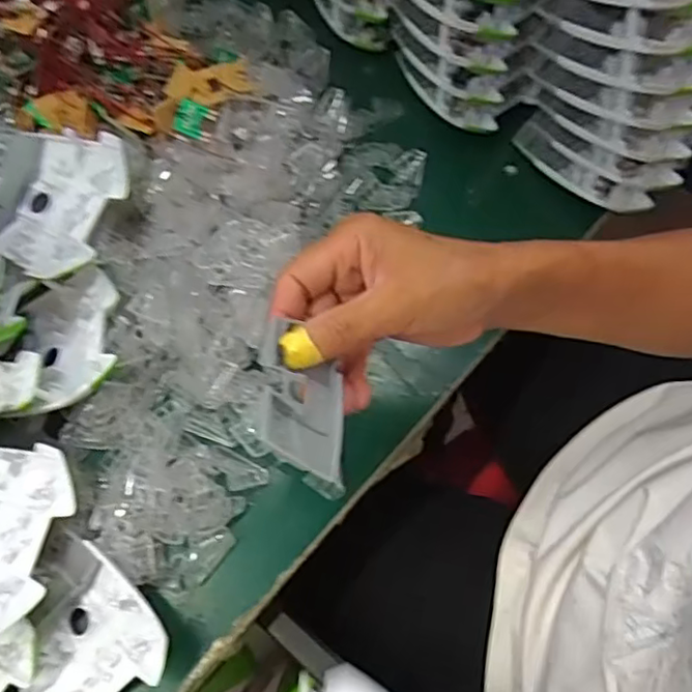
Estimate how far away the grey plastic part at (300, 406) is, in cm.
30.3
